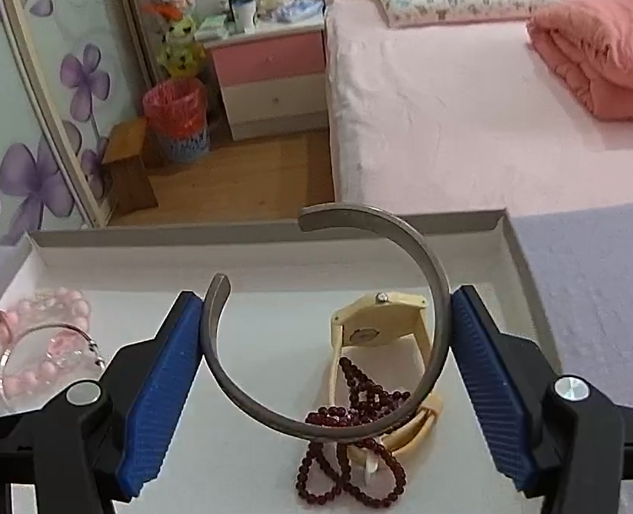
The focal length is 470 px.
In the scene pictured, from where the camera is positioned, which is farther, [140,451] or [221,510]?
[221,510]

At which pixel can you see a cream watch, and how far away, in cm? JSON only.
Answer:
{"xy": [380, 320], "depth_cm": 21.2}

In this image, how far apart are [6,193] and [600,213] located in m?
1.334

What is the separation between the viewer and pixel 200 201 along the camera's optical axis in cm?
161.2

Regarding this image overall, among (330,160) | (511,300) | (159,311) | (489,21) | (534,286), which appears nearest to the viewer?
(534,286)

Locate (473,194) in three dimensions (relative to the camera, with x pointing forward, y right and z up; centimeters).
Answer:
(78.3, 27.0, 10.2)

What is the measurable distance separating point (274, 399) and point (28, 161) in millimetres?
1325

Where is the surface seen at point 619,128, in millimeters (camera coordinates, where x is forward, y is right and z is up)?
(852, 661, 254)

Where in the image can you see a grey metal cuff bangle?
(422,263)

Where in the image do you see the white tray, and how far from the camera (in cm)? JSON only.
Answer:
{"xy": [515, 266], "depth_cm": 23.3}

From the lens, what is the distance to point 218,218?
153.4 cm

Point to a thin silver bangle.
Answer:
[22,370]

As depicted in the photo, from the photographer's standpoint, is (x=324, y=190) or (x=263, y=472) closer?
(x=263, y=472)

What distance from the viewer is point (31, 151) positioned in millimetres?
1215

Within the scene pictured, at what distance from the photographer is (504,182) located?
0.792 meters

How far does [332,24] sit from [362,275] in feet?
5.005

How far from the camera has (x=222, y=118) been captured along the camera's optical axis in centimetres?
193.3

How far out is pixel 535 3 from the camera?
131.7 cm

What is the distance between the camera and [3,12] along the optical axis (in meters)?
1.007

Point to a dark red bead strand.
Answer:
(353, 447)

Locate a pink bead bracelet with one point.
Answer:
(38, 316)

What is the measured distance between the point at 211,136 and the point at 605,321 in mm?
1898

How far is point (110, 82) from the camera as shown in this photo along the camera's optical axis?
1.654 metres
